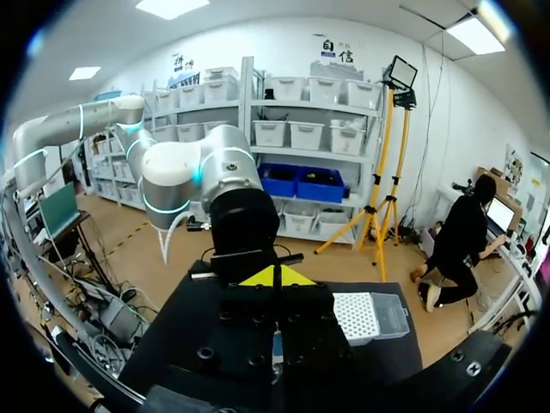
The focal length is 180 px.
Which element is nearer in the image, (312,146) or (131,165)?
(131,165)

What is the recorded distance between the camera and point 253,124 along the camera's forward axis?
4.996 ft

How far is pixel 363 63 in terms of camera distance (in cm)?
141.5

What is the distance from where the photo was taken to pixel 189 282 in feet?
1.513

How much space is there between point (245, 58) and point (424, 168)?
2.299 metres

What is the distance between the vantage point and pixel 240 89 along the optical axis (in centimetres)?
132.5

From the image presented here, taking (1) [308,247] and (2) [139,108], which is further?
(1) [308,247]

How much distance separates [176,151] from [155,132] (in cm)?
188.9

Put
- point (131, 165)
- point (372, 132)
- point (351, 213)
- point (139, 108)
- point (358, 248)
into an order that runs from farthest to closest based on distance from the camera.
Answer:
point (351, 213) → point (358, 248) → point (372, 132) → point (139, 108) → point (131, 165)

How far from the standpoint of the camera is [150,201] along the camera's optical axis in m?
0.261

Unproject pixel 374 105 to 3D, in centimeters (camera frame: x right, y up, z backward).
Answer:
(78.9, 79.2, -119.7)

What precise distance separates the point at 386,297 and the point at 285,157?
1.848m

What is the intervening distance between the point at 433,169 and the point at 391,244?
3.693 ft

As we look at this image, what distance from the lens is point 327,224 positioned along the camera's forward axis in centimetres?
172.4

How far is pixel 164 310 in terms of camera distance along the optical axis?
13.84 inches

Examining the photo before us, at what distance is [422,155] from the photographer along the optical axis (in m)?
1.641

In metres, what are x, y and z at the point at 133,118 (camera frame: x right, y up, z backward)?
(-0.447, 0.256, -0.381)

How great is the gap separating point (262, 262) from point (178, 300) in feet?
1.285

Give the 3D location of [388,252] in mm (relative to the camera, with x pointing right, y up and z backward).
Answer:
(1222, -571, -1708)

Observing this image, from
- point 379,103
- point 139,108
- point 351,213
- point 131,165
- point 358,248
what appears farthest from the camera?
point 351,213

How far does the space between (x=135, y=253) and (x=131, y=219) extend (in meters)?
0.875

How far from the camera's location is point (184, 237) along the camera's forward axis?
71.41 inches

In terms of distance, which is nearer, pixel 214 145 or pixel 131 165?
pixel 214 145
